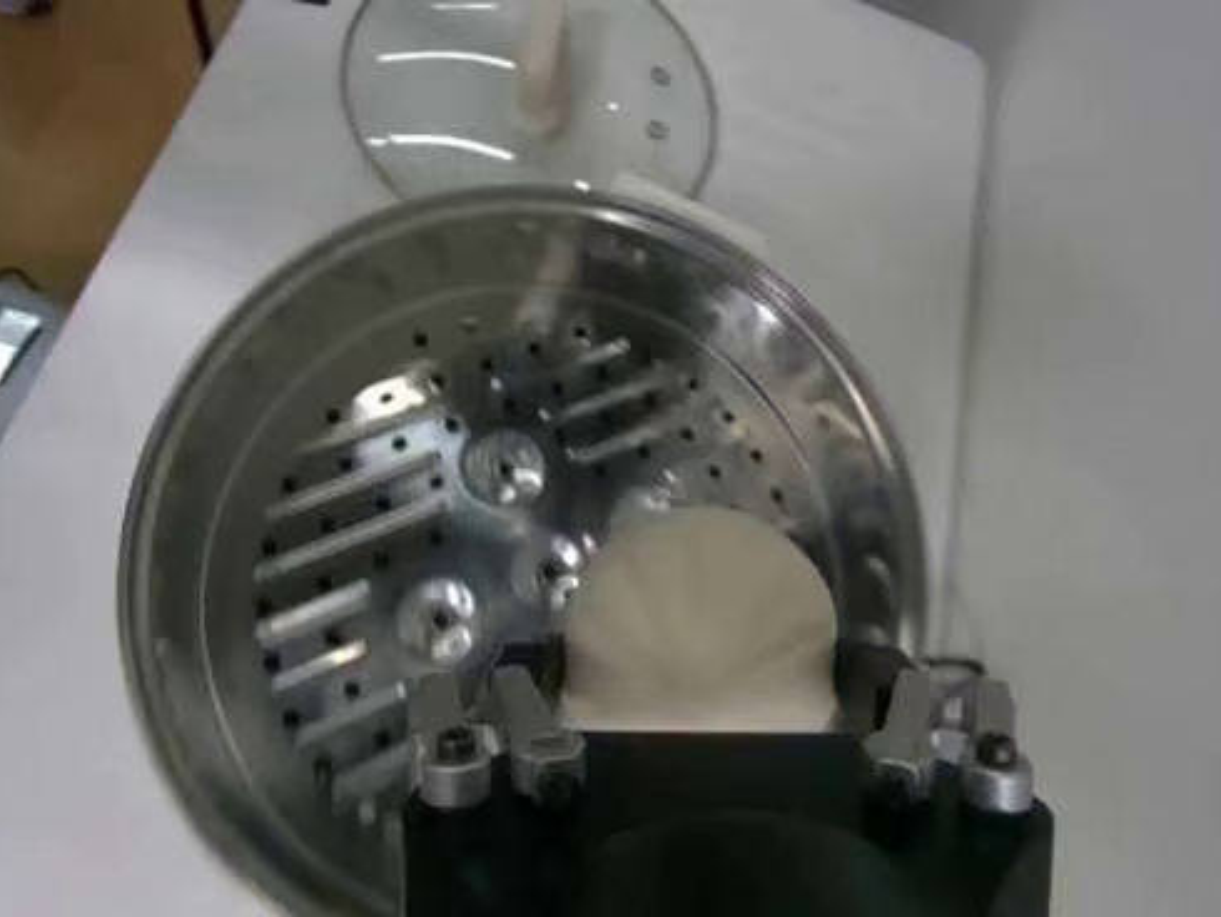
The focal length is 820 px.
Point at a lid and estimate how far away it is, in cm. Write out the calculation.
Pixel: (504, 90)
Edge pixels: (345, 98), (711, 98)
Size in the image = 711 − 345 = 366 px
Real size ≈ 27.8 cm
Distance = focal length × real size ÷ size in the image = 820 × 27.8 ÷ 366 = 62.3 cm
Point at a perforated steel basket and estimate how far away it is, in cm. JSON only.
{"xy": [519, 367], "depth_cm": 39.5}
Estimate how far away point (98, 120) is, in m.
1.369
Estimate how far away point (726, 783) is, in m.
0.150
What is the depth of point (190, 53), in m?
1.450
